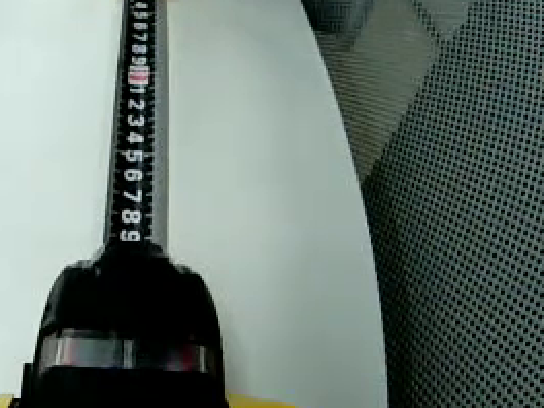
Question: Depth estimate for the black tape measure case located at x=128, y=386, please. (Unit: cm)
Answer: About 8.1 centimeters from the camera.

Question: Is pixel x=409, y=392 less than 30 centimeters from the camera?
Answer: yes

Question: how far past pixel x=194, y=357 is pixel x=153, y=134, depth-wise
(Unit: cm)
Answer: Close to 11.3 centimeters.

Question: How far away does pixel x=235, y=301 sit from the point where this was shot in cm?
Answer: Its depth is about 18.2 centimeters.

Question: Camera-to-pixel x=38, y=306 range in cm?
Answer: It's 15.3 centimeters away.

